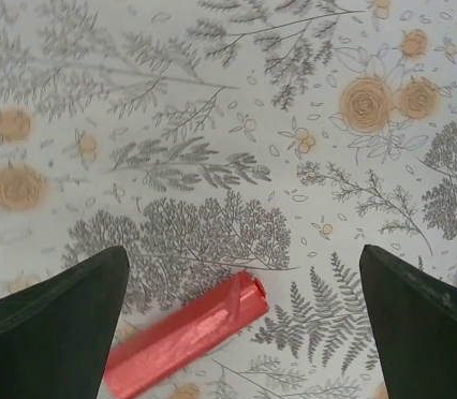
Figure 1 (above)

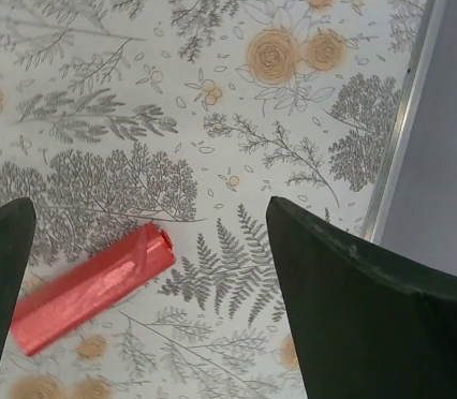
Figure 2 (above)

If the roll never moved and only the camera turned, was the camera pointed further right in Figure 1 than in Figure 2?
no
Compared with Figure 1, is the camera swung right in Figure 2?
yes
